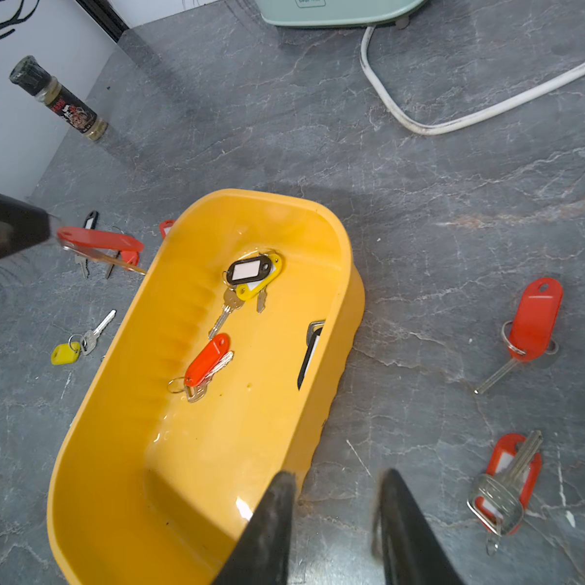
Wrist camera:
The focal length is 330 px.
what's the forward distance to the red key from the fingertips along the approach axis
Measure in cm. Still 16.1 centimeters.
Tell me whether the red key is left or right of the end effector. That's left.
